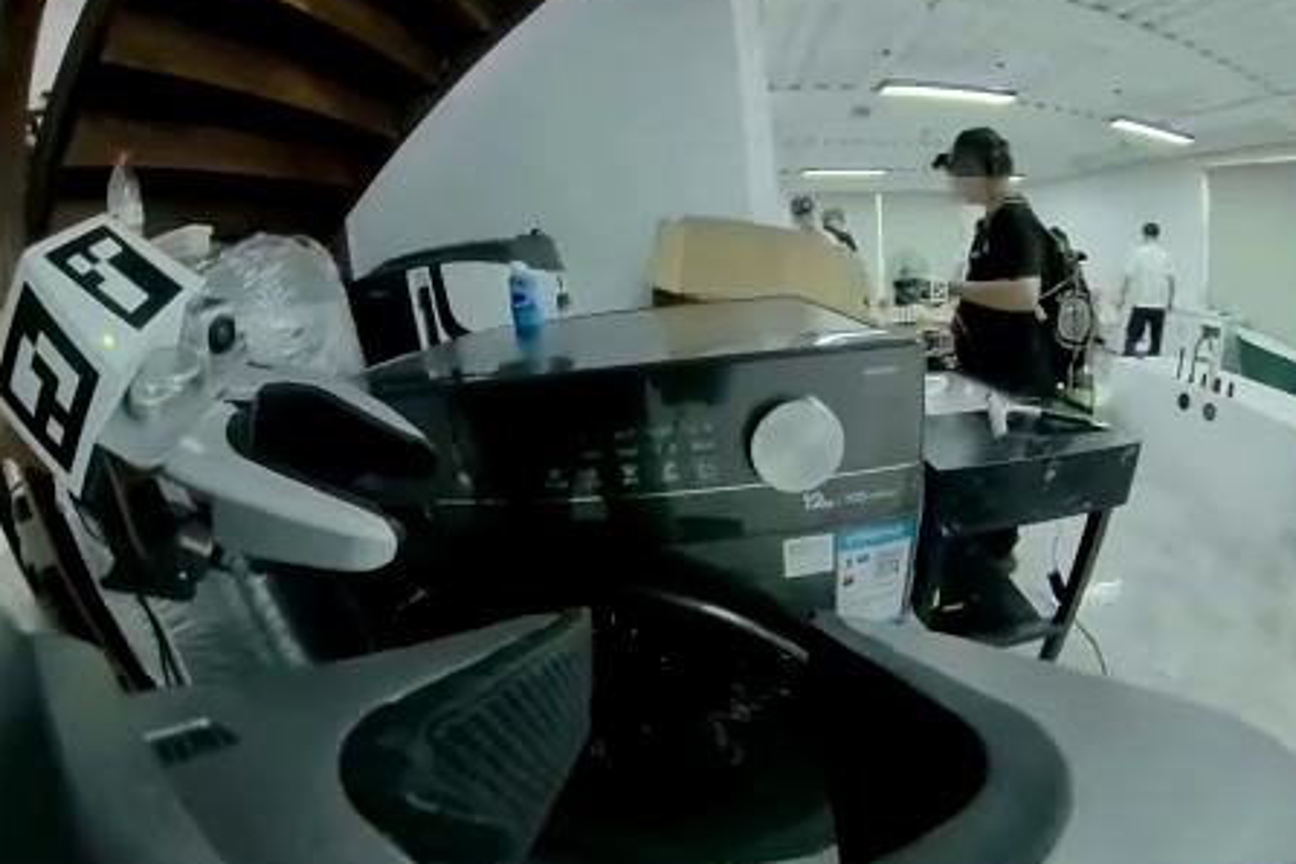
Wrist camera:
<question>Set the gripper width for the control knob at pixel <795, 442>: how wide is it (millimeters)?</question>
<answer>About 64 mm, judging by the image.</answer>
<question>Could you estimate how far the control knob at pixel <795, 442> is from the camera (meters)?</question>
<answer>Around 0.287 m.</answer>
